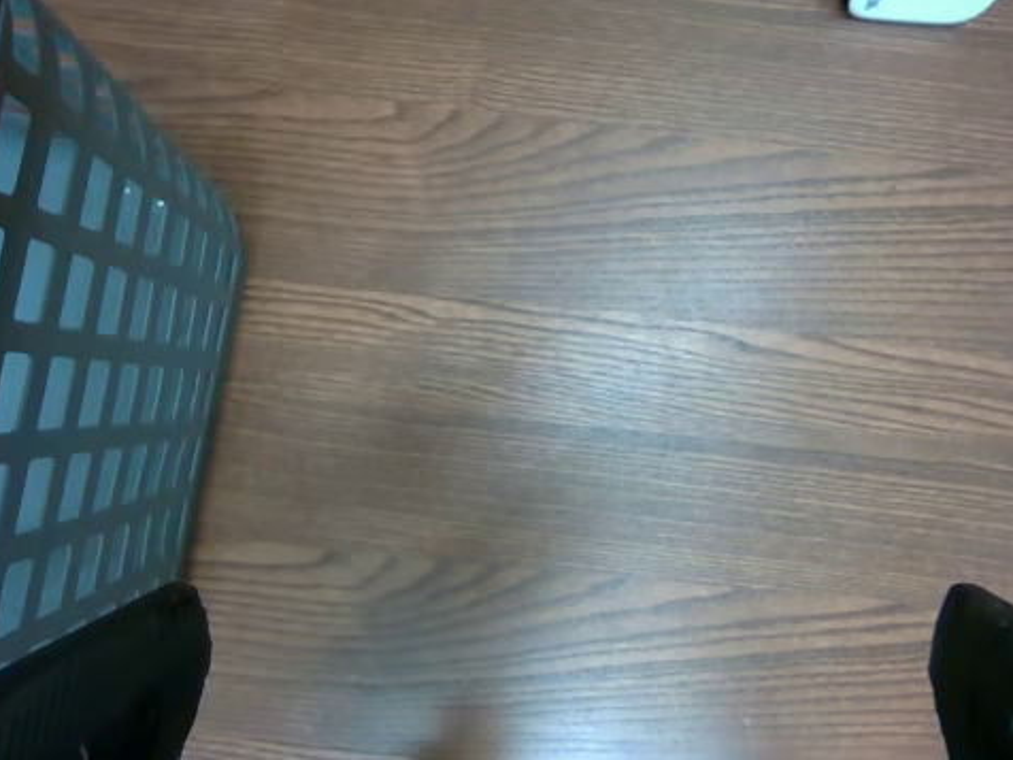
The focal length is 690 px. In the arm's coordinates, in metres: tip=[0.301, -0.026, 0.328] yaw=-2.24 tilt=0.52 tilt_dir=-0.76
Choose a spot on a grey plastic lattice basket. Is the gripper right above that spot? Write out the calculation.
Grey plastic lattice basket: pixel (60, 252)
Going straight down, the gripper lands at: (526, 466)
Gap right in the picture ~ -0.159 m
Gap up in the picture ~ 0.083 m
Picture right, in the arm's axes = (cos(yaw), sin(yaw)) = (cos(-2.24), sin(-2.24)) = (-0.620, -0.784)
Picture up, in the arm's axes = (-sin(yaw), cos(yaw)) = (0.784, -0.620)
Move = gap right * picture right + gap up * picture up = -0.159 * (-0.620, -0.784) + 0.083 * (0.784, -0.620) = (0.164, 0.073) m
Target = tip + move = (0.301, -0.026) + (0.164, 0.073) = (0.465, 0.047) m
Distance to move = sqrt(0.164**2 + 0.073**2) = 0.180 m
Lined up (within 0.02 m)? 0.180 >= 0.02, so no
